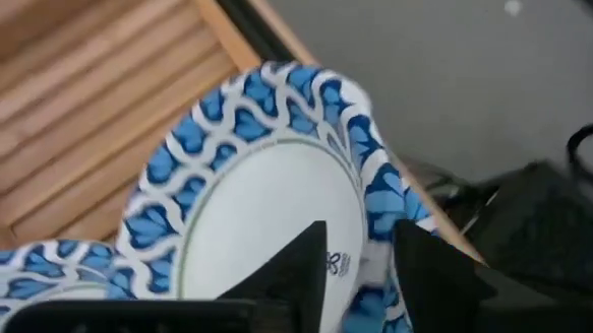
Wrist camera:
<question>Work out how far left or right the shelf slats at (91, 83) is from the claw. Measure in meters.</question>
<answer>My estimate is 0.209 m left.</answer>
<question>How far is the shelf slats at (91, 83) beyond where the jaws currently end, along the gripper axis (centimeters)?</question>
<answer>Looks like 18.6 cm.</answer>
